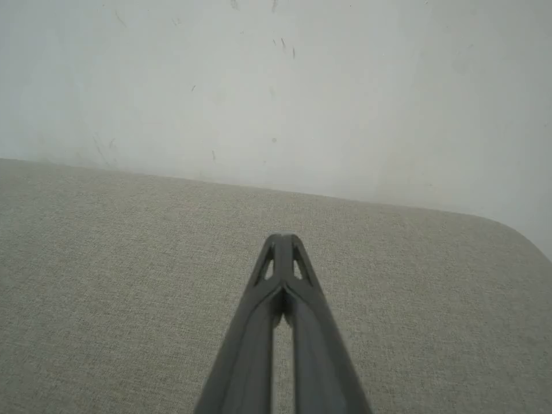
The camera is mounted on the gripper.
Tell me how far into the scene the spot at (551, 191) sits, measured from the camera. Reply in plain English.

0.517 meters from the camera.

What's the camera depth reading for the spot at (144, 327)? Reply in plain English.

Roughly 0.242 meters.

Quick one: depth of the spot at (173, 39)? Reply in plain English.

Approximately 0.473 meters.

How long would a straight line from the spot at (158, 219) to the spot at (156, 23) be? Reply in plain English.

The distance is about 0.336 meters.

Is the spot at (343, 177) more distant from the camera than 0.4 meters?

Yes

